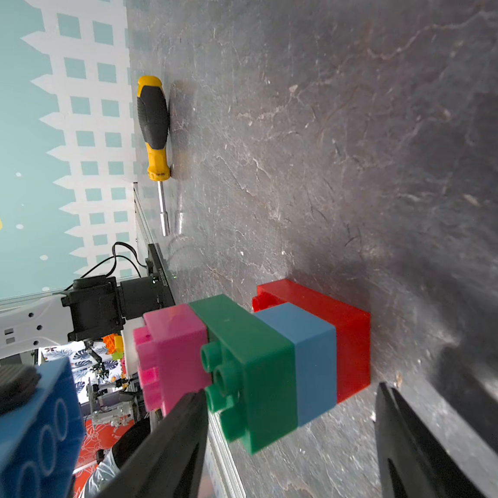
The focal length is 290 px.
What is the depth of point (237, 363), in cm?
9.3
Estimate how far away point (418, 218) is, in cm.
9.6
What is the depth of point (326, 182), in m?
0.13
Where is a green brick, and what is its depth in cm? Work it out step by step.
Pixel: (246, 354)
Edge pixels: (213, 378), (295, 363)
Apparent size = sqrt((295 - 213)**2 + (378 - 363)**2) = 83 px
Real size ~ 2.8 cm
Depth = focal length * real size / apparent size = 290 * 2.8 / 83 = 9.8 cm
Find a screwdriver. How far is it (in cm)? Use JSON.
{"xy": [153, 116], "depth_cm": 32.5}
